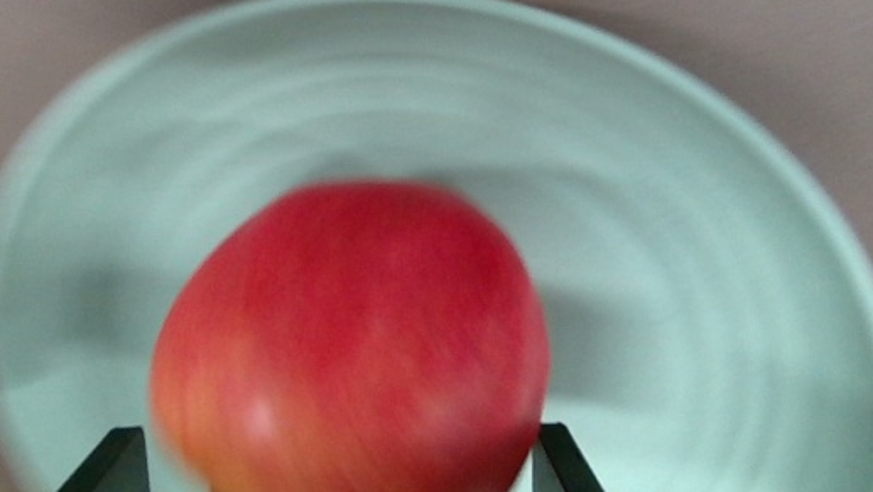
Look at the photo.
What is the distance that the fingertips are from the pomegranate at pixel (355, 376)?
5.2 cm
